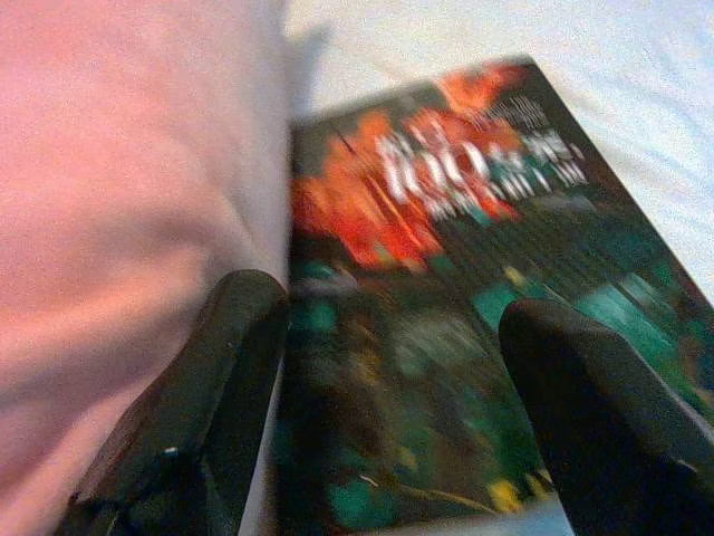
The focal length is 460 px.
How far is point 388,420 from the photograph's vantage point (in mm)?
137

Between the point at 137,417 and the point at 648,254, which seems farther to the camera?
the point at 648,254

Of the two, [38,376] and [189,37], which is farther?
[189,37]

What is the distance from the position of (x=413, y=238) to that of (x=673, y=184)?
11.1 centimetres

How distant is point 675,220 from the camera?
0.569 feet

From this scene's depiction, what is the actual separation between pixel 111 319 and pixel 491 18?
301mm

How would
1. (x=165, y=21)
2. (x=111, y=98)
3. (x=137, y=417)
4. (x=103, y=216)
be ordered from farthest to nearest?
(x=165, y=21)
(x=111, y=98)
(x=103, y=216)
(x=137, y=417)

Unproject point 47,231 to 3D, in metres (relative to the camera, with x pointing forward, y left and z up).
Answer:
(0.080, 0.055, 0.006)

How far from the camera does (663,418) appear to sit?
5.9cm

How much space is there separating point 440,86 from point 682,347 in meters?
0.160

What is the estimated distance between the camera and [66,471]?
0.221ft

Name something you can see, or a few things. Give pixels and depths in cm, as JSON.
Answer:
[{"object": "pillow", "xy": [122, 201], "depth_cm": 9.0}, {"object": "book", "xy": [447, 292], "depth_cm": 16.0}]

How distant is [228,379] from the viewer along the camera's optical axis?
0.217 ft

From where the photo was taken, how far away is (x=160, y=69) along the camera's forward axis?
130 millimetres

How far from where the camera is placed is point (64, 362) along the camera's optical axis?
7.1 centimetres

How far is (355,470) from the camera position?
13.1 cm

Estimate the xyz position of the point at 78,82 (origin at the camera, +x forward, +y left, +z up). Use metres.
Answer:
(0.112, 0.069, 0.046)

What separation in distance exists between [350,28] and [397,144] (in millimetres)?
160
